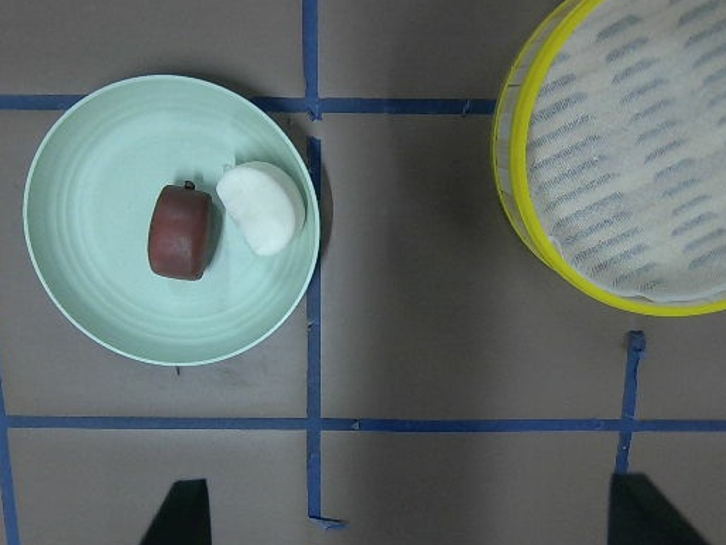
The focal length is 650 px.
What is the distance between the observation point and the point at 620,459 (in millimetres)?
515

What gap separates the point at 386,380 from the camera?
1.628 feet

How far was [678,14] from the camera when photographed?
1.345 ft

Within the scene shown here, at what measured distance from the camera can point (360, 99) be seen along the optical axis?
1.465 feet

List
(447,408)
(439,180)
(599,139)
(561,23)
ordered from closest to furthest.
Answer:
1. (561,23)
2. (599,139)
3. (439,180)
4. (447,408)

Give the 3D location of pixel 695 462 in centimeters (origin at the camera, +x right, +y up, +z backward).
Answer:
(26.0, -14.8, -51.7)

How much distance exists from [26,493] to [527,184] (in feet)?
1.465

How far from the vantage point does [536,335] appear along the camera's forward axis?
0.489 metres

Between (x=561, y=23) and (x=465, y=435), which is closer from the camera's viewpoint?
(x=561, y=23)

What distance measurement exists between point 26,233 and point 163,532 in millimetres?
370

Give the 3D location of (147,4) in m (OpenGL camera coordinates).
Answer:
(-0.143, 0.178, -0.430)

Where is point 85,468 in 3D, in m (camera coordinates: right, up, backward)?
(-0.216, -0.152, -0.509)

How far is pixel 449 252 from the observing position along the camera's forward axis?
1.553 feet

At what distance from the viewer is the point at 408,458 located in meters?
0.512

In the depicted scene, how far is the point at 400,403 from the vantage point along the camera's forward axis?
501mm

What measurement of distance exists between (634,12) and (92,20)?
1.151 feet

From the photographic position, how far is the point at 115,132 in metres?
0.440

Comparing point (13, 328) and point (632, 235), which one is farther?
point (13, 328)

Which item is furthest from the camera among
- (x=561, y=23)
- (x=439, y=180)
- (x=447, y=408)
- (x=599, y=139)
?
(x=447, y=408)

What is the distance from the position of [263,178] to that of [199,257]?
0.222ft

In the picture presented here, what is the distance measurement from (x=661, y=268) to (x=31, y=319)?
450 mm

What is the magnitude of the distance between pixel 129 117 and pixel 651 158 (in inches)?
13.71

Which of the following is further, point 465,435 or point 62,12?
point 465,435
